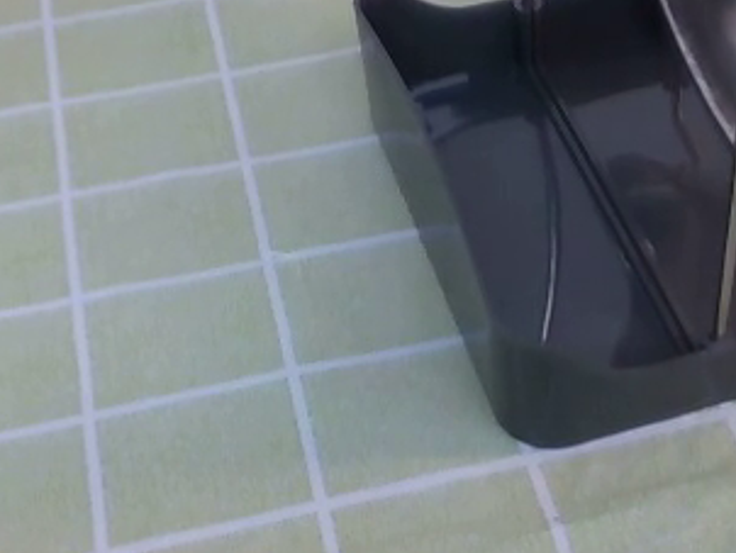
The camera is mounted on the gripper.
Q1. Distance of the surface at column 113, row 544 from the lens? Give it in cm.
A1. 34.4 cm

Q2. When you look at this picture and think about how far things are from the camera, which would you say is nearer, the surface at column 617, row 454 or the surface at column 498, row 130?
A2. The surface at column 617, row 454

Q3. i need the depth for the surface at column 561, row 244
Give it in cm.
A3. 39.7 cm

